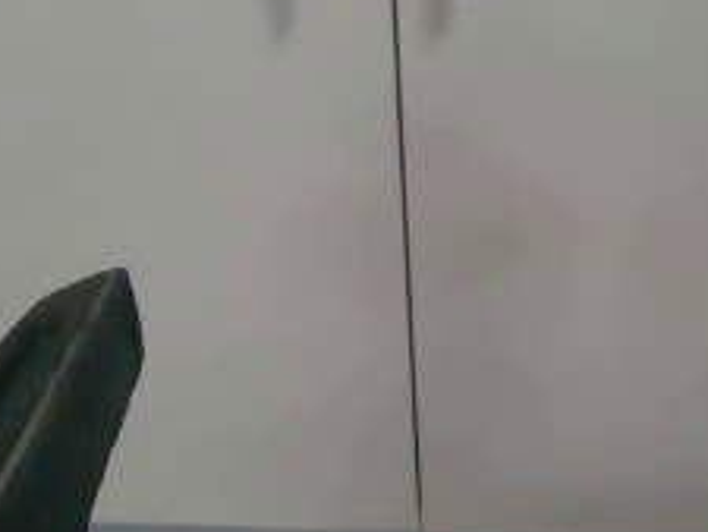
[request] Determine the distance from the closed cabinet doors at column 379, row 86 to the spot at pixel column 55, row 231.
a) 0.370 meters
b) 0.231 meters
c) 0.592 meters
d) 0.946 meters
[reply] b)
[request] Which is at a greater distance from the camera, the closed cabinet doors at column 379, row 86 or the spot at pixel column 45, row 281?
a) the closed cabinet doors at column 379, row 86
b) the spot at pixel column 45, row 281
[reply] b)
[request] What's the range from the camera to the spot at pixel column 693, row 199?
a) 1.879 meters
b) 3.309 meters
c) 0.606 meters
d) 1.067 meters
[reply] c)
